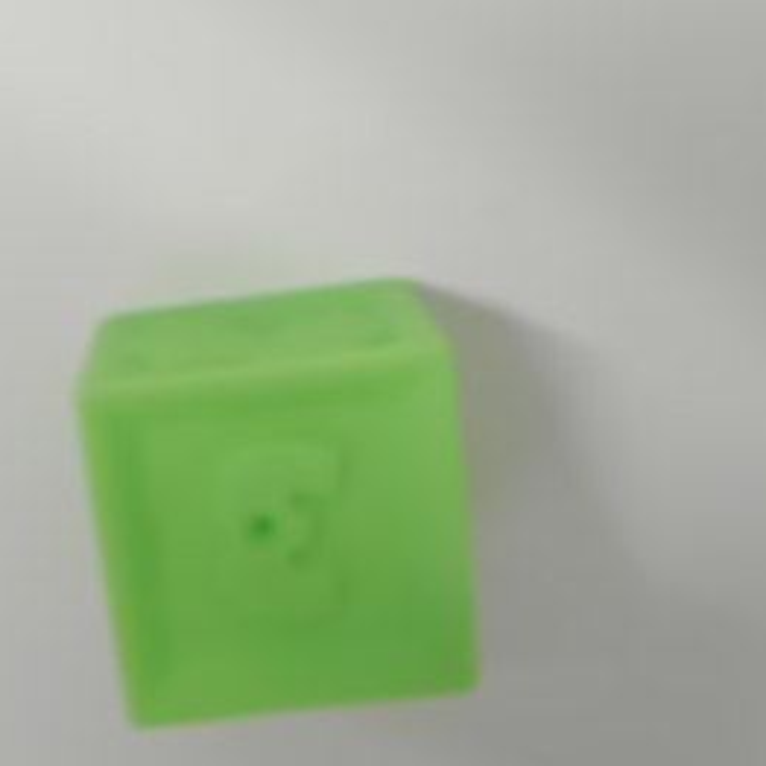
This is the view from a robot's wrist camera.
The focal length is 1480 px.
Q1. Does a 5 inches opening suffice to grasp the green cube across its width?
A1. yes

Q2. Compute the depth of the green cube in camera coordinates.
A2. 8.2 inches

